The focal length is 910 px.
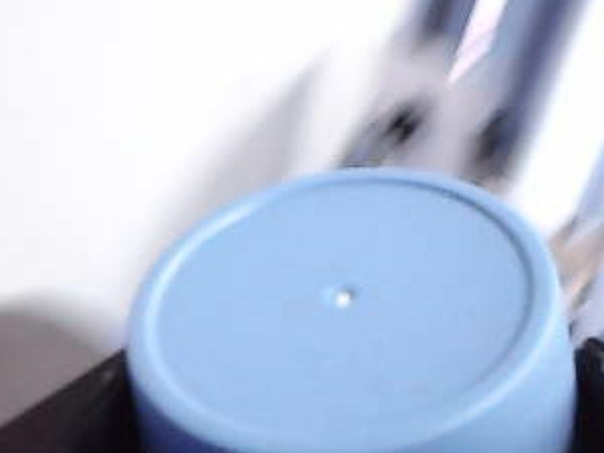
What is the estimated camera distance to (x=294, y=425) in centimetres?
10.0

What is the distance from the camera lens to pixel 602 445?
0.384 ft

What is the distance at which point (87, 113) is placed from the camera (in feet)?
3.239

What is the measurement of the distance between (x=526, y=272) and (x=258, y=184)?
1223 millimetres

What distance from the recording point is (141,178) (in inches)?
43.76

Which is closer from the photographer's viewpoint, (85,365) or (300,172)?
(85,365)

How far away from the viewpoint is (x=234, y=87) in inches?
45.48

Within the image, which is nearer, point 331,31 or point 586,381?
point 586,381

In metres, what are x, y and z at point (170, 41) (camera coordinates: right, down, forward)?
(-0.147, -0.208, 1.026)

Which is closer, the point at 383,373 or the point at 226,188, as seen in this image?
the point at 383,373

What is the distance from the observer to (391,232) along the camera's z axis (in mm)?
121

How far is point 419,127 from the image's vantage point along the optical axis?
3.919 ft

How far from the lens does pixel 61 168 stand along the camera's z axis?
1000 mm

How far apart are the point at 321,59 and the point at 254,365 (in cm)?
119.6

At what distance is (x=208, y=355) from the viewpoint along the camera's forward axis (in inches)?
4.31

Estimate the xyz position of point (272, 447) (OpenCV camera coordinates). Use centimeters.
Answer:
(-0.3, 2.3, 9.8)

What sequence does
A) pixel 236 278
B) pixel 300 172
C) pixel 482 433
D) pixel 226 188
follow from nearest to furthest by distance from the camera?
pixel 482 433 < pixel 236 278 < pixel 226 188 < pixel 300 172

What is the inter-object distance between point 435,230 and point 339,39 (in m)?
1.199

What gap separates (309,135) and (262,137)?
11.7cm

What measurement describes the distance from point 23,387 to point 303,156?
1.948ft

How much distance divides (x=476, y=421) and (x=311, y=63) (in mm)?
1193

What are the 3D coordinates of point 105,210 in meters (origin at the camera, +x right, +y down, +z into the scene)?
(-0.229, -0.019, 1.090)

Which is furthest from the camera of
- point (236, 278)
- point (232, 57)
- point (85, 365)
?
point (232, 57)
